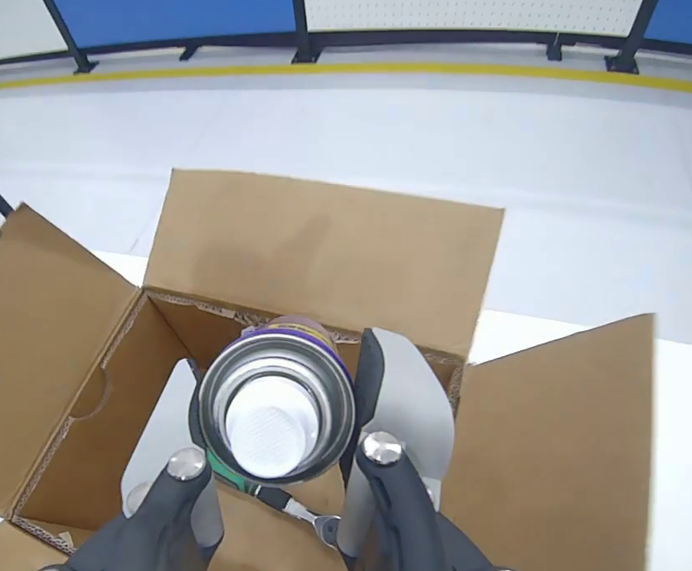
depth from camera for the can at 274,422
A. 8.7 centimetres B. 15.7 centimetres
A.
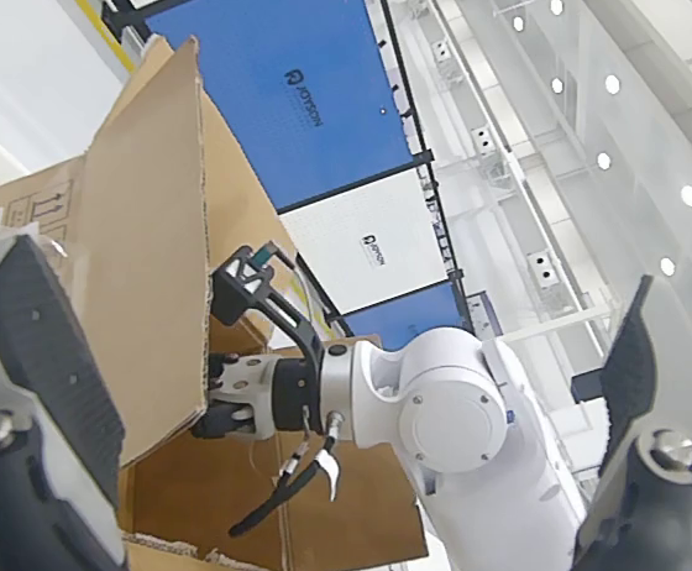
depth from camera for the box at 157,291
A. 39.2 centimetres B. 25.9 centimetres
B.
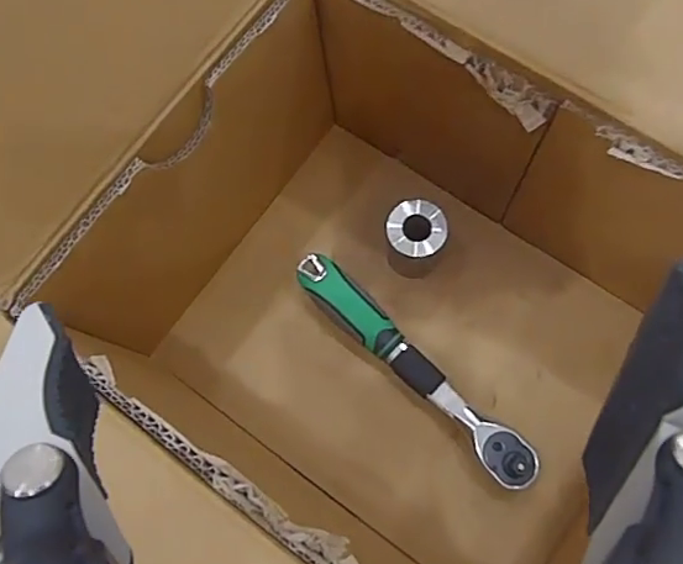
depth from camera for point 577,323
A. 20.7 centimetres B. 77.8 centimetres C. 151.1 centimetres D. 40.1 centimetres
D.
